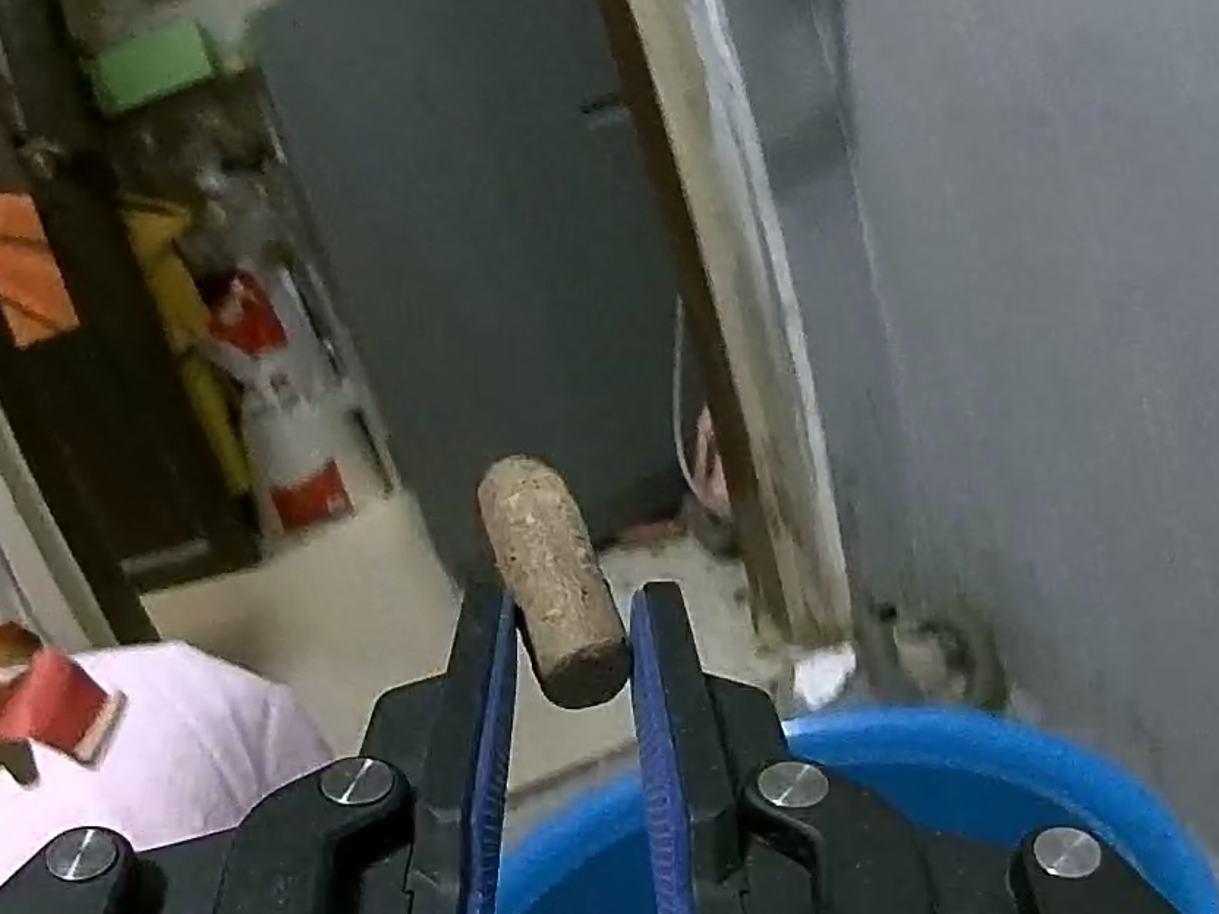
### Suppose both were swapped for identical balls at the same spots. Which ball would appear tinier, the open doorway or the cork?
The open doorway.

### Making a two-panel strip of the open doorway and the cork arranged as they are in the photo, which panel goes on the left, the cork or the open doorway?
The open doorway.

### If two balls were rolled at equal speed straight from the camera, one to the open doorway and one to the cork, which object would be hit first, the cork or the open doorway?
The cork.

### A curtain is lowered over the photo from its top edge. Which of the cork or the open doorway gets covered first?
The open doorway.

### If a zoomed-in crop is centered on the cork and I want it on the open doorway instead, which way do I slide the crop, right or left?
Left.

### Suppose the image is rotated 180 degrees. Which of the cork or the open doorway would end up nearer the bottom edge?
The open doorway.

